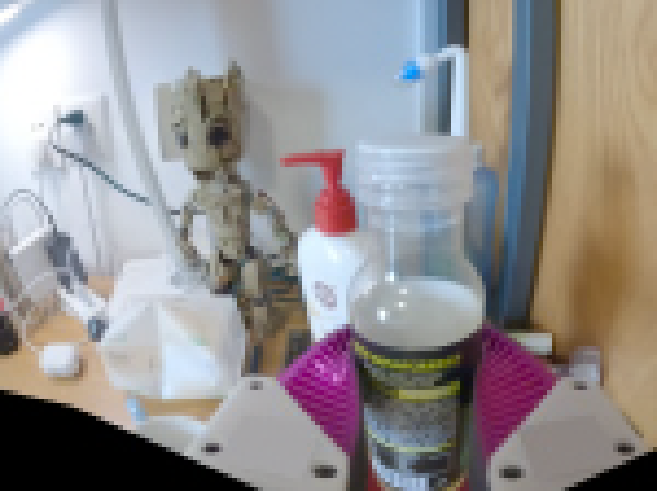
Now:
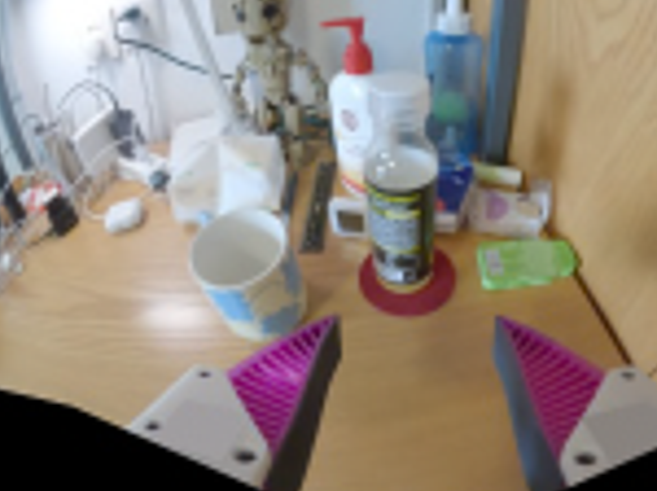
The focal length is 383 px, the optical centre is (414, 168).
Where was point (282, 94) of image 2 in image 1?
[238, 245]
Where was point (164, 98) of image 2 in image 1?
[109, 226]
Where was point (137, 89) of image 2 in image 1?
[80, 210]
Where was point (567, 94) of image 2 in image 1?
[623, 240]
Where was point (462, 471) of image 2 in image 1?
out of view
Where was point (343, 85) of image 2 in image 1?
[316, 246]
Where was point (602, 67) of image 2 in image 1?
out of view
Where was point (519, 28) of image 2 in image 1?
[546, 156]
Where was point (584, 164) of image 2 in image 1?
[651, 329]
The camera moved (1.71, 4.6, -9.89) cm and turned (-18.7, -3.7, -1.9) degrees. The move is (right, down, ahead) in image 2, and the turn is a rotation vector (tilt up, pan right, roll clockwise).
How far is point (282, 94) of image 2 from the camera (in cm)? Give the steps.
In image 1: (238, 245)
Lens distortion: too large to triangulate
Estimated depth ≈ 42.9 cm
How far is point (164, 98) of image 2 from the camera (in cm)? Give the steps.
In image 1: (109, 226)
Lens distortion: too large to triangulate
Estimated depth ≈ 51.5 cm
